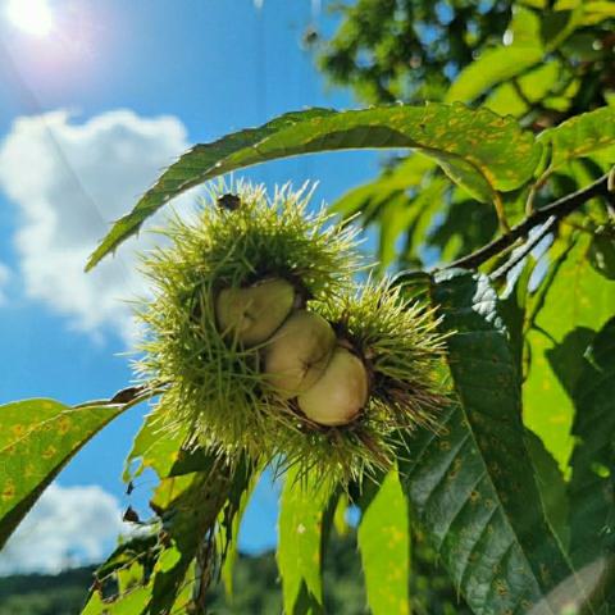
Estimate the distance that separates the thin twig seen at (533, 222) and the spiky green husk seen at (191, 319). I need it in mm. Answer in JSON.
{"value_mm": 135}

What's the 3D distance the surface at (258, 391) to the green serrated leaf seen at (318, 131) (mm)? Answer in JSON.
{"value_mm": 71}

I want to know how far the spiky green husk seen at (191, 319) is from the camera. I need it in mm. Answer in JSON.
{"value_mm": 382}

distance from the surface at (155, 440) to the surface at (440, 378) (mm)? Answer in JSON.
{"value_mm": 104}

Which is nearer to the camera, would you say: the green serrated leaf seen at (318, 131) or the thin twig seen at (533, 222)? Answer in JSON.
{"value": "green serrated leaf"}

